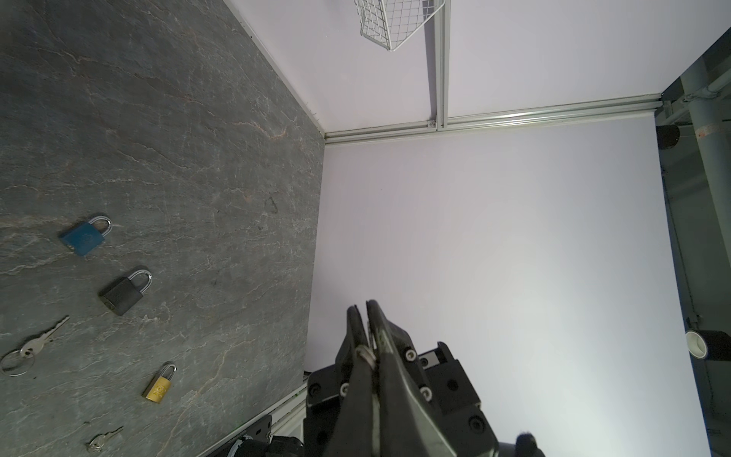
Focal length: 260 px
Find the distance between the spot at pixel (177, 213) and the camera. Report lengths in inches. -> 14.7
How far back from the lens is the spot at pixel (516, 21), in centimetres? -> 50.6
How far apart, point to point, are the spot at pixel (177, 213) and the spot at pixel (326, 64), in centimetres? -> 47.4
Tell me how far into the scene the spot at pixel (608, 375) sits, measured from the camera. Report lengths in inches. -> 24.1
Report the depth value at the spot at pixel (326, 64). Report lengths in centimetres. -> 63.5
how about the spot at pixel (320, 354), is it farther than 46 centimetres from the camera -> Yes.
